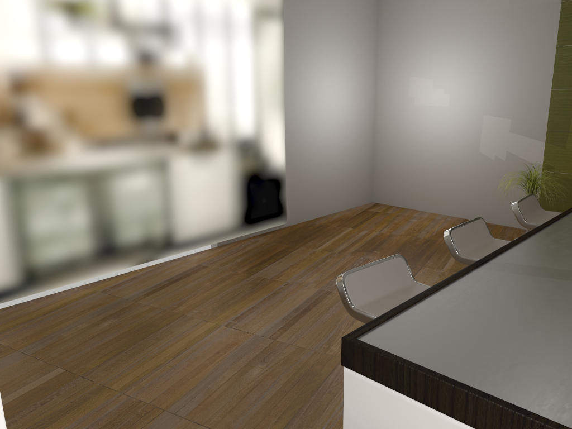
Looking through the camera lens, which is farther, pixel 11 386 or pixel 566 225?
pixel 11 386

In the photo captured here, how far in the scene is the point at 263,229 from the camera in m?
5.42

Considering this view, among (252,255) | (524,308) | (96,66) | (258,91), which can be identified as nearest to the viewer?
(524,308)

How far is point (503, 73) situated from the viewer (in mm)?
5326

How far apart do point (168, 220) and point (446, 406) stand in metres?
4.04

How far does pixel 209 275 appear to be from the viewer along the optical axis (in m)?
4.25

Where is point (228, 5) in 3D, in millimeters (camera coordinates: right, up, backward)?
(-538, 1946, -4608)

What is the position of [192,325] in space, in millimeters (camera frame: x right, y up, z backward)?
(-632, -752, -3345)

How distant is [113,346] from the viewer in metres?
3.09

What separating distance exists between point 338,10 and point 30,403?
499 centimetres

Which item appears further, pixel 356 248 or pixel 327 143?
pixel 327 143

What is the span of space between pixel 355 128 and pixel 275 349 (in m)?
3.93

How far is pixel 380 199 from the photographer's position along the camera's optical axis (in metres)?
6.76

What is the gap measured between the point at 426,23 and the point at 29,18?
427cm

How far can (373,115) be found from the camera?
6551 mm

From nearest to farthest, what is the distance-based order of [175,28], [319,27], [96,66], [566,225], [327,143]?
1. [566,225]
2. [96,66]
3. [175,28]
4. [319,27]
5. [327,143]

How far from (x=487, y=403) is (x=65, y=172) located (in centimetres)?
374

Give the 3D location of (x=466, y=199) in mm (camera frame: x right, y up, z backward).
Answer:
(2146, 182, -5884)

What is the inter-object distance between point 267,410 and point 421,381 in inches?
74.1

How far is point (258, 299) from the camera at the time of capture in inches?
147

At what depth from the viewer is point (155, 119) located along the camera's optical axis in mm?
4271

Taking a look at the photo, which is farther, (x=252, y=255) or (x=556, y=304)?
(x=252, y=255)

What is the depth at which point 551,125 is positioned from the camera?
16.7ft
